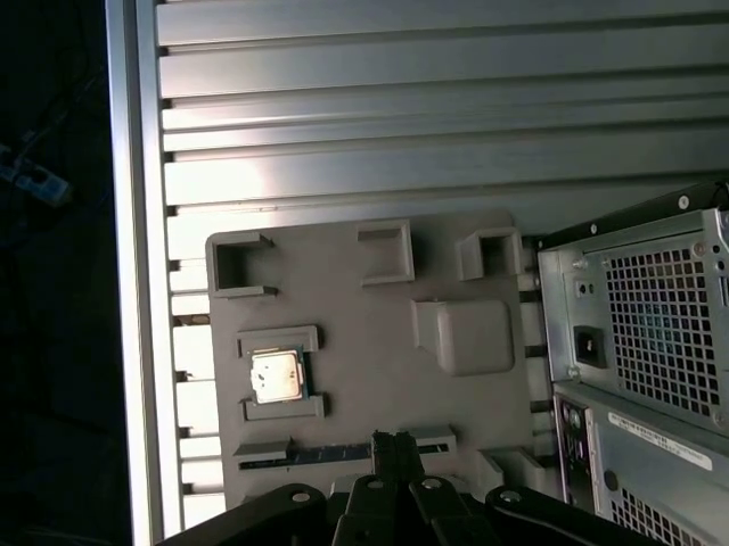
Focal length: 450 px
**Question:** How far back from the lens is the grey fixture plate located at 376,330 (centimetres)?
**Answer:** The depth is 31.5 cm.

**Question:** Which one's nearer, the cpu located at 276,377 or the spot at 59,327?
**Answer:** The cpu located at 276,377, by the look of it.

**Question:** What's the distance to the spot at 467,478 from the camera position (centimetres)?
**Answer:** Close to 31.2 cm.

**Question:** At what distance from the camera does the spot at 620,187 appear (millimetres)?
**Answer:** Close to 329 mm.

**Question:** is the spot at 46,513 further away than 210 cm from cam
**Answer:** No

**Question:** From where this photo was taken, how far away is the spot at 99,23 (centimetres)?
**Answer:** Roughly 117.3 cm.

